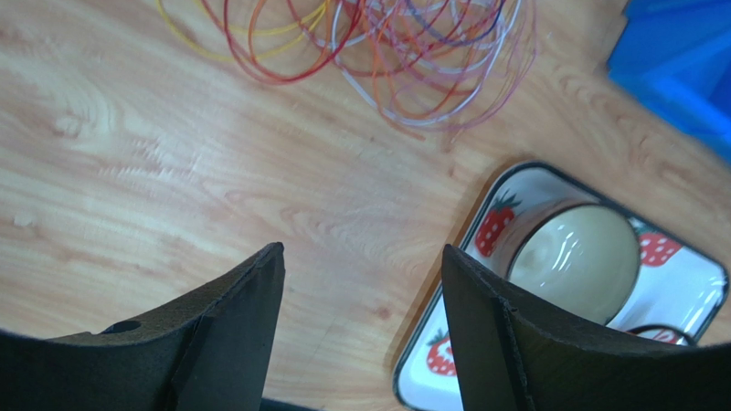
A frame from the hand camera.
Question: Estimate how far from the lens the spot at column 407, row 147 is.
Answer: Roughly 32.5 cm

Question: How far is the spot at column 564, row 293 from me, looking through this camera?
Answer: Roughly 36.4 cm

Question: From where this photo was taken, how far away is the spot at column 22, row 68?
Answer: Roughly 24.7 cm

